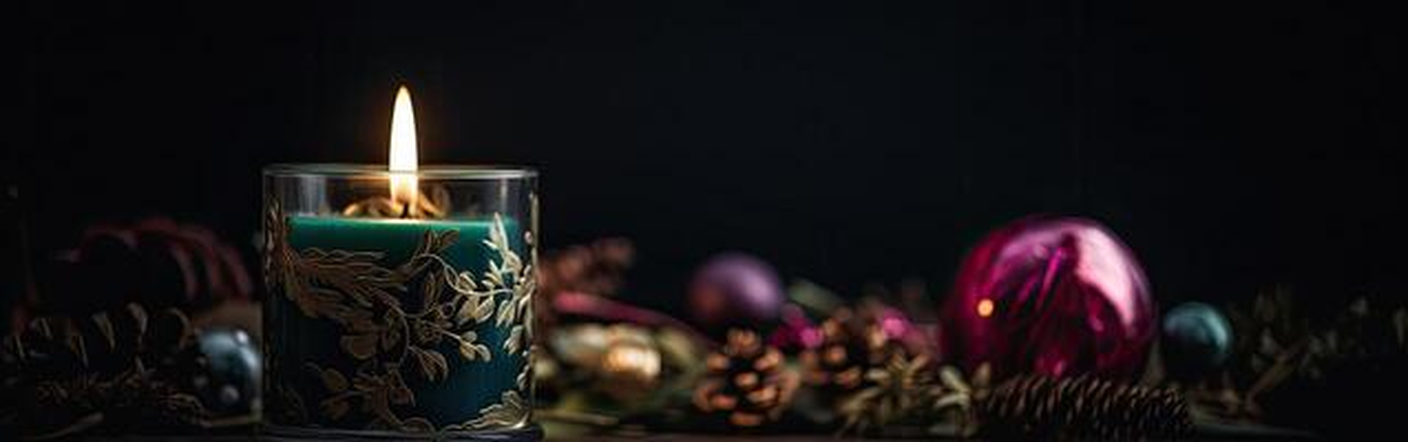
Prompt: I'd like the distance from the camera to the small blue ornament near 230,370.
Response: 0.869 meters.

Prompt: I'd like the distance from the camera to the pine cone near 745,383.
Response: 0.891 meters.

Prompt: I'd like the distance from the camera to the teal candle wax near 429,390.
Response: 0.783 meters.

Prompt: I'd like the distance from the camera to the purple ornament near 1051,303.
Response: 0.875 meters.

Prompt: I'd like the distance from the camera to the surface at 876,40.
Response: 1.115 meters.

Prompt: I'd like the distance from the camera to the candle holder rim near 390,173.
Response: 0.780 meters.

